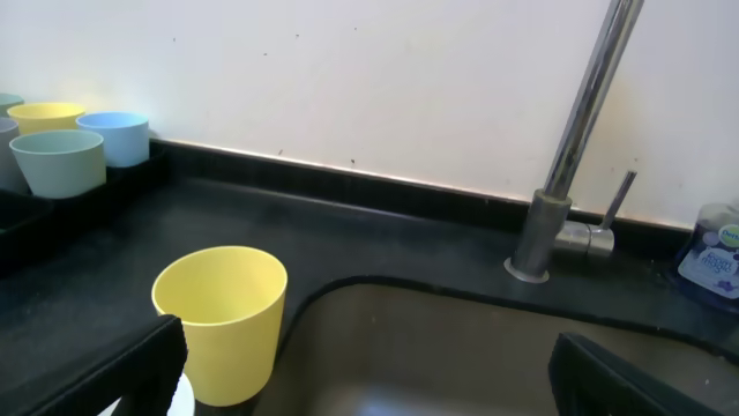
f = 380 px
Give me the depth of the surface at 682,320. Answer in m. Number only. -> 0.368
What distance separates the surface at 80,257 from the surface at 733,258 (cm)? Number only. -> 64.8
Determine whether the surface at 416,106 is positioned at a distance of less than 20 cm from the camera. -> no
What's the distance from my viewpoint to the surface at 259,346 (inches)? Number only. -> 9.0
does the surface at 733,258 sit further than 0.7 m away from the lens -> no
